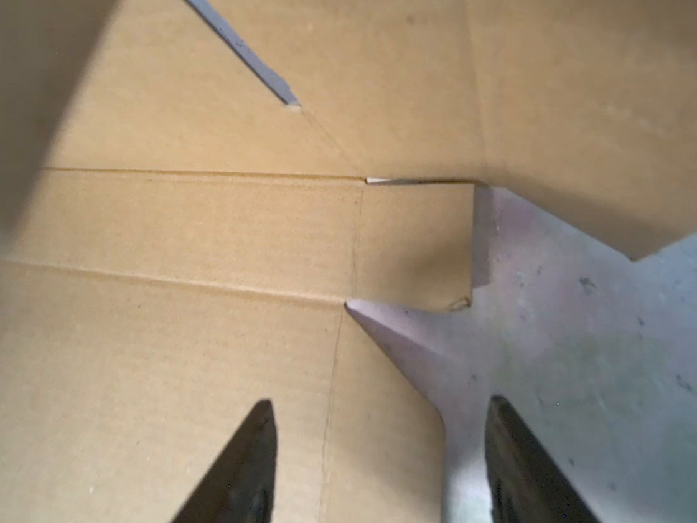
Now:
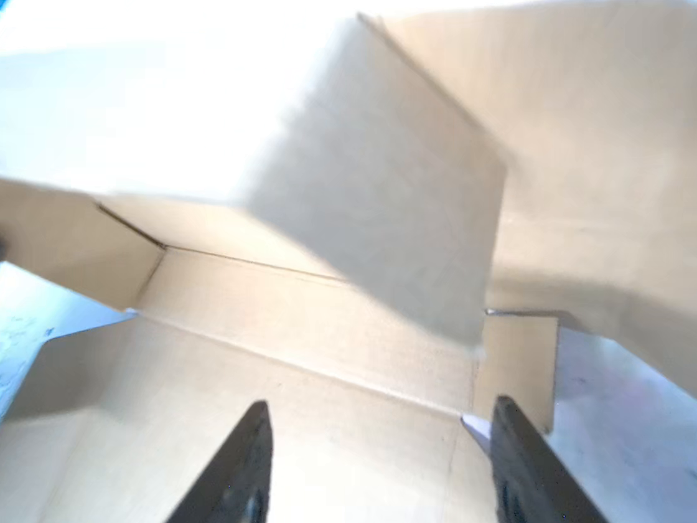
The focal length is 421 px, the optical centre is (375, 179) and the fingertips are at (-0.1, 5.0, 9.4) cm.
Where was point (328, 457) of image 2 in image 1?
[201, 373]
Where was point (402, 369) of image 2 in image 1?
[276, 262]
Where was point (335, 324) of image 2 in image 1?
[195, 225]
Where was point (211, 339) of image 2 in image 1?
[55, 268]
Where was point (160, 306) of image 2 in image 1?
out of view
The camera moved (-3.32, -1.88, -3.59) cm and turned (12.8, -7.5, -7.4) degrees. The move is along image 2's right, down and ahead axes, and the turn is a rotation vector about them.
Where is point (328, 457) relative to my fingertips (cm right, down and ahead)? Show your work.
Match in image 1: (201, 373)
Lens distortion: small
Without the rotation = (201, 373) rotated by (-12.8, 7.5, 7.4) degrees = (213, 464)
Shift in x = 213 - 328 = -115 px
Pixels from centre = 213 - 375 = -162 px
Depth = (focal length * move right - pixels from centre * move ahead) / shift = (421 * (-3.32) - (-162) * (-3.59)) / (-115) = (-1397.72 - 581.58) / (-115) = -1979.3 / (-115) = 17.2 cm
Right of the camera: about -1.9 cm
Down from the camera: about 10.6 cm
Offset = (right, down, depth) - fingertips = (-1.9, 10.6, 17.2) - (-0.1, 5.0, 9.4) = (-1.8, 5.6, 7.8) cm
If I closed now, would that point be between the fingertips? no
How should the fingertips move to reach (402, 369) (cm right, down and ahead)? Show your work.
Match in image 1: (276, 262)
Lens distortion: small
Without the rotation = (276, 262) rotated by (-12.8, 7.5, 7.4) degrees = (312, 351)
Shift in x = 312 - 402 = -90 px
Pixels from centre = 312 - 375 = -63 px
Depth = (focal length * move right - pixels from centre * move ahead) / shift = (421 * (-3.32) - (-63) * (-3.59)) / (-90) = (-1397.72 - 226.17) / (-90) = -1623.89 / (-90) = 18.0 cm
Right of the camera: about 1.2 cm
Down from the camera: about 7.6 cm
Offset = (right, down, depth) - fingertips = (1.2, 7.6, 18.0) - (-0.1, 5.0, 9.4) = (1.3, 2.6, 8.6) cm
If I closed now, would that point be between the fingertips? no
